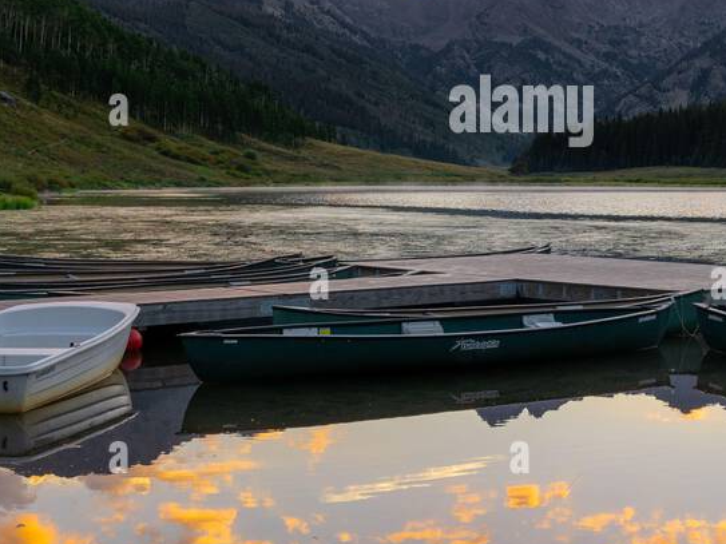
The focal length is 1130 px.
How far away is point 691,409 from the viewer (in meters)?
22.2

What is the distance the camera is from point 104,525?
15.0m

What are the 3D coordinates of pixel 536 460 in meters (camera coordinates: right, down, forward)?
(2.80, 3.01, 18.19)

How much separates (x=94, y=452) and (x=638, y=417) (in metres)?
9.78

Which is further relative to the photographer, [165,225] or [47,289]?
[165,225]

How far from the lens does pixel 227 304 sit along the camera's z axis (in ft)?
100

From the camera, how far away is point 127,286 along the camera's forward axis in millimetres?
33467

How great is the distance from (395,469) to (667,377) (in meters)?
10.4

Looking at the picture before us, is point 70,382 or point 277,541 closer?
point 277,541

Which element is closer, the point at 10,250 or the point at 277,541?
the point at 277,541

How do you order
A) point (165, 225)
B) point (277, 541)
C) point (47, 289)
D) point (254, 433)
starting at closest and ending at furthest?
1. point (277, 541)
2. point (254, 433)
3. point (47, 289)
4. point (165, 225)

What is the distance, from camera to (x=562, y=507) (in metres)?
15.2

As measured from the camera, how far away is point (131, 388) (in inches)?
1017

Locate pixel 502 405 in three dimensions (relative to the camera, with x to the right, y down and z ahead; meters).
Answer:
(2.85, 2.71, 23.09)

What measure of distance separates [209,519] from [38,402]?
26.3 ft

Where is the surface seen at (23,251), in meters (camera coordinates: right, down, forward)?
(-15.25, -1.03, 54.25)

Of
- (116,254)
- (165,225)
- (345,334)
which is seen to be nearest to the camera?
(345,334)

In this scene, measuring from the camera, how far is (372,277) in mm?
36460

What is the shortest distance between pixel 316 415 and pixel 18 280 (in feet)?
46.4

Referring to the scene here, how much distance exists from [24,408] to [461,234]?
54080mm

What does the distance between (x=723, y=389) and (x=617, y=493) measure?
375 inches

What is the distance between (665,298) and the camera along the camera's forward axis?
29.0m

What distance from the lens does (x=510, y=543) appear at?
13.7 m
